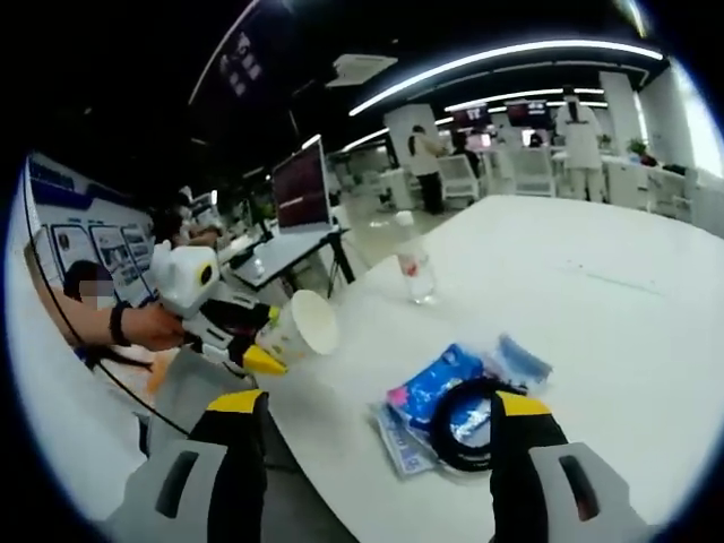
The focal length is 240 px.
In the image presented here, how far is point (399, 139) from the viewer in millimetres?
4194

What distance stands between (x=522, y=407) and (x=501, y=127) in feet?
12.55

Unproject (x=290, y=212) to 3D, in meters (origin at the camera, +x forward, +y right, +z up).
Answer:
(0.718, -0.264, 0.231)

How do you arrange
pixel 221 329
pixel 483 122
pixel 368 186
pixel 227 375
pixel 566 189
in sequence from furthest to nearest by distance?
pixel 368 186 > pixel 483 122 > pixel 566 189 > pixel 227 375 > pixel 221 329

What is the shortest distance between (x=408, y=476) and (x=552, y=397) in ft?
0.63

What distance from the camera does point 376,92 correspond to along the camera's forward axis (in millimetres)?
3222

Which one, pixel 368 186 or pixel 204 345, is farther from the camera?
pixel 368 186

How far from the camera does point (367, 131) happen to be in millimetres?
4326

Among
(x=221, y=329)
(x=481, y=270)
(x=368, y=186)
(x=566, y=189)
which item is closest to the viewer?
(x=221, y=329)

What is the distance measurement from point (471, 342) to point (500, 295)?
12.8 centimetres

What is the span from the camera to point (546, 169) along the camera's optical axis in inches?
67.26

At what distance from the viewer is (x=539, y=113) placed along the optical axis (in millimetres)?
1932

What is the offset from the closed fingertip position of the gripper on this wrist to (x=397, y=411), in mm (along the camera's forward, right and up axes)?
(114, 18, -88)

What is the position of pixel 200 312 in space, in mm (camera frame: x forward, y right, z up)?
(227, -200, -34)

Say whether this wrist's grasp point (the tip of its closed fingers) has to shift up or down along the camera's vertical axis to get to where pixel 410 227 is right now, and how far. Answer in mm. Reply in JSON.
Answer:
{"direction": "up", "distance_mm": 152}

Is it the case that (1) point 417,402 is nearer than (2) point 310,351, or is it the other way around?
(2) point 310,351

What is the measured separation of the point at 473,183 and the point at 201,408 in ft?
9.58

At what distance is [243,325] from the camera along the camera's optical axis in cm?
27.8

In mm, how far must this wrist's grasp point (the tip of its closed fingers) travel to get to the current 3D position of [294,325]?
122

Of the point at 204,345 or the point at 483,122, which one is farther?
the point at 483,122

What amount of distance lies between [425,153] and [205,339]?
10.649ft

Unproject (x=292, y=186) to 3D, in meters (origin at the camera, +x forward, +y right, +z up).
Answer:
(0.666, -0.244, 0.300)

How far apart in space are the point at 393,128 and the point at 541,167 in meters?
3.36

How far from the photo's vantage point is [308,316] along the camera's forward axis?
0.767 ft

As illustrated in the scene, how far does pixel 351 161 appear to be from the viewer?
15.030 ft

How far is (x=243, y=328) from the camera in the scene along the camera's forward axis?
0.28m

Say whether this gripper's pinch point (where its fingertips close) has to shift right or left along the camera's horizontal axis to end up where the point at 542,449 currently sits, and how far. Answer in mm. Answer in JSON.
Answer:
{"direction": "right", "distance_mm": 36}
